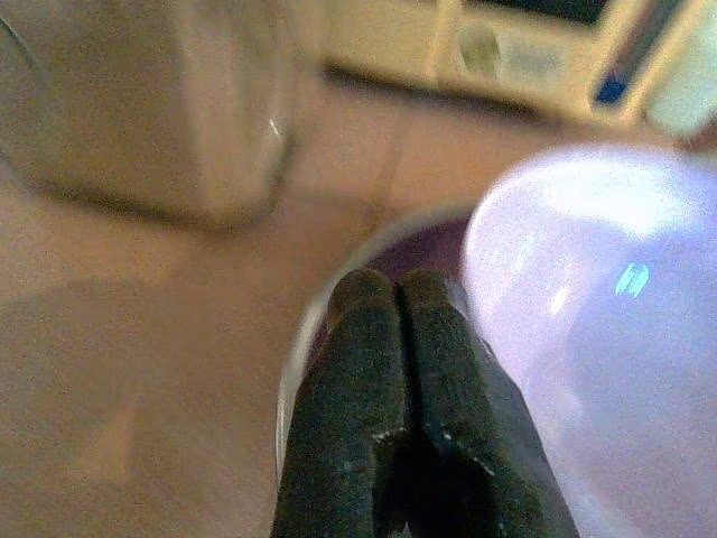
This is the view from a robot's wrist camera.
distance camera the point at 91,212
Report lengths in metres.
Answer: 0.197 m
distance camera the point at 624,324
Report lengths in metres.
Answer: 0.173 m
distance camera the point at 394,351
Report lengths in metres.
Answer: 0.065 m
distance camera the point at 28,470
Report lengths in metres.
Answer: 0.131 m
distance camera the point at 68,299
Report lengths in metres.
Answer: 0.169 m
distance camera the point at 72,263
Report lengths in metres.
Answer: 0.179 m
